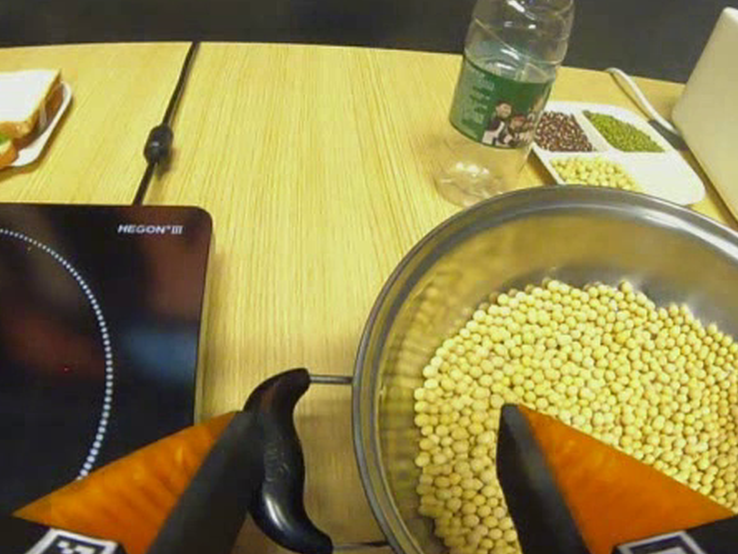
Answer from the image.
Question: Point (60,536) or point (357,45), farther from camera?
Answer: point (357,45)

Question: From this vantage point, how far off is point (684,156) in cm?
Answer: 45.0 centimeters

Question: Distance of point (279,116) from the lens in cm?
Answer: 43.0 centimeters

